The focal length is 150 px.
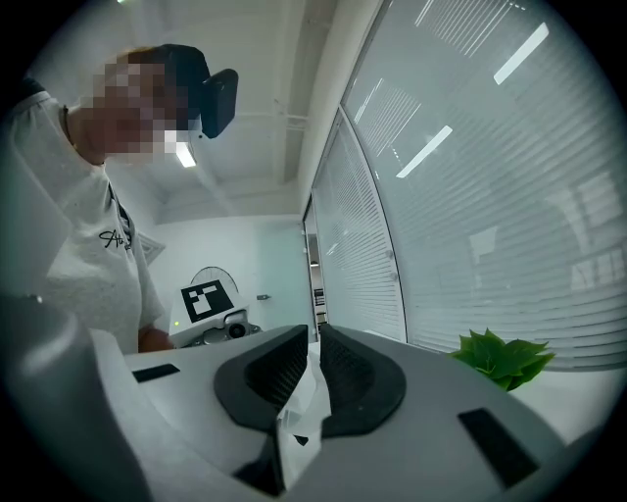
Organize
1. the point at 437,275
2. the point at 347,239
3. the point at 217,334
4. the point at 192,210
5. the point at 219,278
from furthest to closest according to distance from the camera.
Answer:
the point at 192,210 → the point at 347,239 → the point at 437,275 → the point at 219,278 → the point at 217,334

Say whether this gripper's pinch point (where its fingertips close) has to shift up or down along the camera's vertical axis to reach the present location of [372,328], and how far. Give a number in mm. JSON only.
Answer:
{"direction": "down", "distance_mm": 367}

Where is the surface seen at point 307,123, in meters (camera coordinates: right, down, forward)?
(-0.120, -1.854, 1.722)

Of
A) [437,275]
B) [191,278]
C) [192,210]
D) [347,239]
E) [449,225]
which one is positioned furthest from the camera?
[192,210]

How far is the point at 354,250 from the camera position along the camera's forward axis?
938mm

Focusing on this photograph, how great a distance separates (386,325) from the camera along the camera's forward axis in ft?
2.077

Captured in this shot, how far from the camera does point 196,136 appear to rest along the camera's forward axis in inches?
61.72

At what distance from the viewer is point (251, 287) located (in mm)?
2234

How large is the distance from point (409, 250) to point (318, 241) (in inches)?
49.57

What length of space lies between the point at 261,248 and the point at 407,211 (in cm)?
230.6

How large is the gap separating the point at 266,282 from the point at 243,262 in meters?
0.520

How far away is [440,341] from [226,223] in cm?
299.5

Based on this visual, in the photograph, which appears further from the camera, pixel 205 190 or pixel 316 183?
pixel 205 190

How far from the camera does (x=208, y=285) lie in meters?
0.165

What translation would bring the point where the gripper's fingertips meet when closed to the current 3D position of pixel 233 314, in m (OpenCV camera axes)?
(-0.085, 0.016, 0.042)

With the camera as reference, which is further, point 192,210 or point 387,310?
point 192,210

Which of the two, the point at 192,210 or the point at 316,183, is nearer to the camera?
the point at 316,183

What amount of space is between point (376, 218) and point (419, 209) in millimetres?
246

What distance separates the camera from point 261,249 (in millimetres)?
2425

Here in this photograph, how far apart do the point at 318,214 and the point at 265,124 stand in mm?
1684

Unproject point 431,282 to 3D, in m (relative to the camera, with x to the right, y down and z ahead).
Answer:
(0.394, 0.101, 0.426)

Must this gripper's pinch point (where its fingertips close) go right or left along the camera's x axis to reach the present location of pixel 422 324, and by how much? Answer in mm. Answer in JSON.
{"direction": "right", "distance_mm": 407}

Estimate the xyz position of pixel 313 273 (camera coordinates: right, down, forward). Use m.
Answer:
(-0.045, 0.351, 2.581)

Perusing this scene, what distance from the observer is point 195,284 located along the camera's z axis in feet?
0.513

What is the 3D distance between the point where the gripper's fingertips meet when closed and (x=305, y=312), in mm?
2418

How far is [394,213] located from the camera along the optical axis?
0.582 metres

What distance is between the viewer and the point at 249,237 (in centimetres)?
243.5
